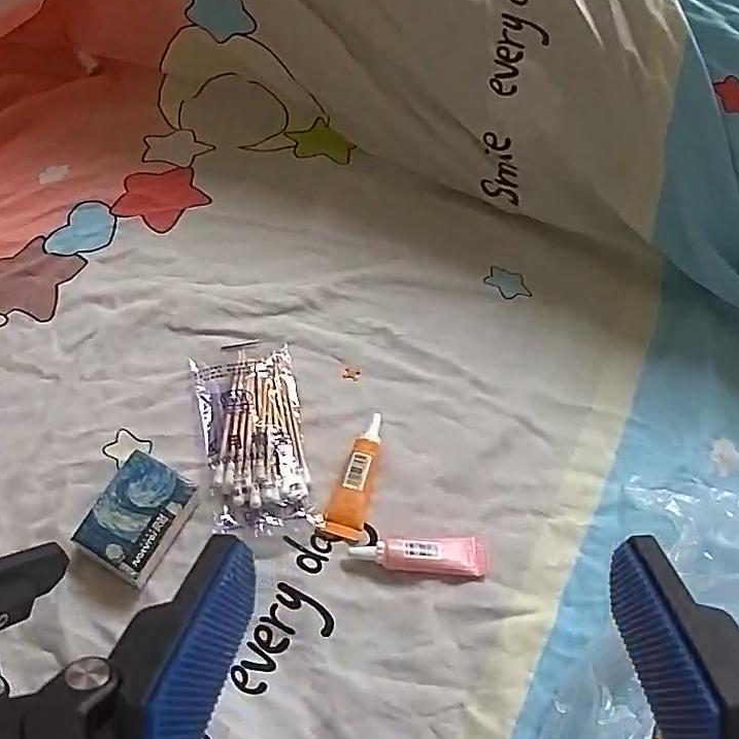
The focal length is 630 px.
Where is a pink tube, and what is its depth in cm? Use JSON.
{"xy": [429, 557], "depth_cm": 32.6}
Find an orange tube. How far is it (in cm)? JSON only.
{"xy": [357, 481], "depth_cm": 34.4}
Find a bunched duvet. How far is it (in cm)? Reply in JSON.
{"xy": [480, 21], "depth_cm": 40.0}
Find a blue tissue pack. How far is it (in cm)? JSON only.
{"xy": [135, 523], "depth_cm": 29.5}
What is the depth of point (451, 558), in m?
0.331
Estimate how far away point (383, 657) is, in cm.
30.1
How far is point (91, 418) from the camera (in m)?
0.345
